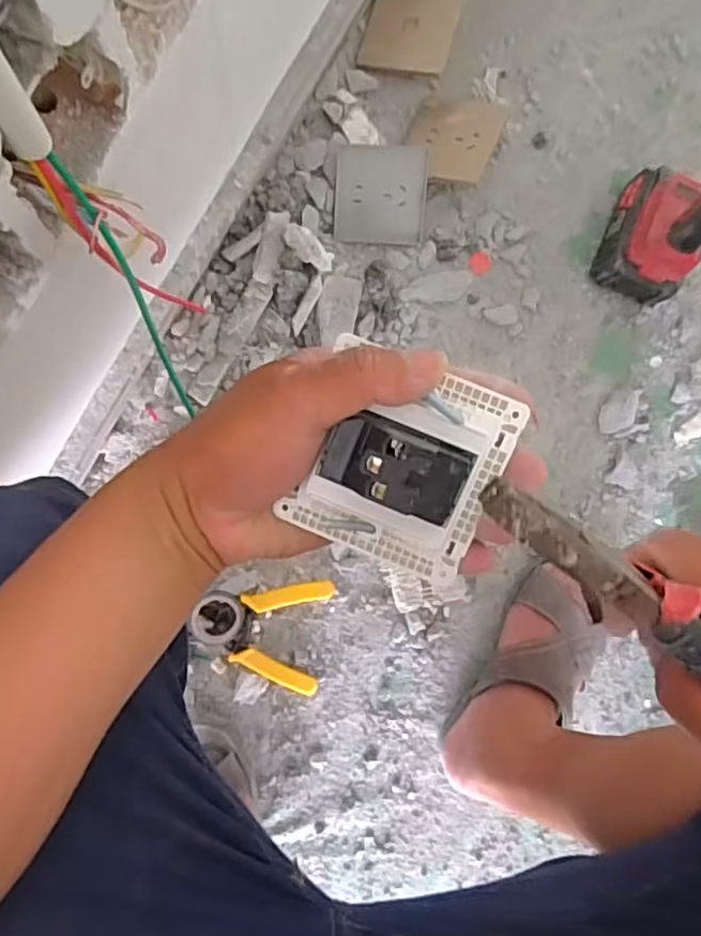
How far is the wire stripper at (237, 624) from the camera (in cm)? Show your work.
Edges: (200, 600), (330, 600)
True size ≈ 12.7 cm
Size in pixels = 330 - 200 = 130 px
Focal length ≈ 670 px
Distance = focal length * true size / size in pixels = 670 * 12.7 / 130 = 65.5 cm
